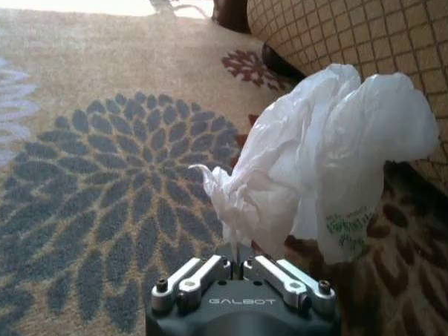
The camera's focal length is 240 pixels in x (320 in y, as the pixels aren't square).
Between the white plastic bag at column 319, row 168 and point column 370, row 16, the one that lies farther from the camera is point column 370, row 16.
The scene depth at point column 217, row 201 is 0.249 m.
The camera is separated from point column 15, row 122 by 0.379 m.
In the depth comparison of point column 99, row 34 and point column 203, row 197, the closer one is point column 203, row 197.
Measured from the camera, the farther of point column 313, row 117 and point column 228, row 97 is point column 228, row 97.
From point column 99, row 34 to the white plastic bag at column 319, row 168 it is 0.668 m.
